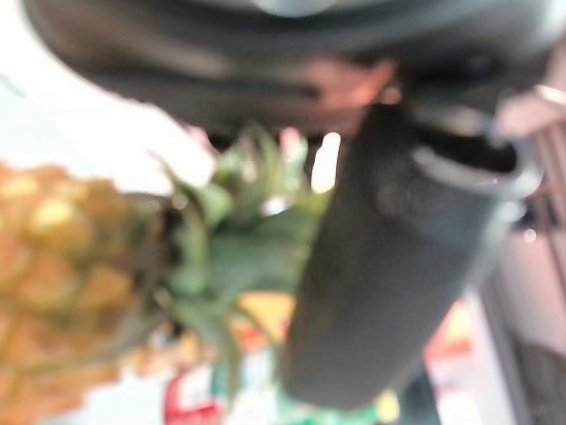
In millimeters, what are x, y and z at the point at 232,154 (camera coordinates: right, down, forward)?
(-16, -19, 99)

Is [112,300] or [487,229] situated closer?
[487,229]

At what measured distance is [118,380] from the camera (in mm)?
105

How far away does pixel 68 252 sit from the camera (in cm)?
8.0

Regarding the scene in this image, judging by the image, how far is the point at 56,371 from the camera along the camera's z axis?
0.083 metres

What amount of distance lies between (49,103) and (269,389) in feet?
0.909

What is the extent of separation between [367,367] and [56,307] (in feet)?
0.258

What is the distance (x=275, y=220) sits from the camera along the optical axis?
9.6 cm

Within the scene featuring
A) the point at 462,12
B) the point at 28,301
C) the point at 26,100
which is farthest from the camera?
the point at 26,100

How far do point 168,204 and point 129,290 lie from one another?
27mm

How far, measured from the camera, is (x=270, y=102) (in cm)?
6.2

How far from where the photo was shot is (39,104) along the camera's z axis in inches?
8.74

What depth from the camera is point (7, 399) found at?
7.8 cm

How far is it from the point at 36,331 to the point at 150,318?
26 mm

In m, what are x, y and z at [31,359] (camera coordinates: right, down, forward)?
(-0.065, 0.038, 0.077)

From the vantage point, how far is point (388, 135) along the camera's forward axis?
2.02 inches

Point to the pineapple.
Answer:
(50, 278)

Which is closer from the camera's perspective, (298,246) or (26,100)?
(298,246)
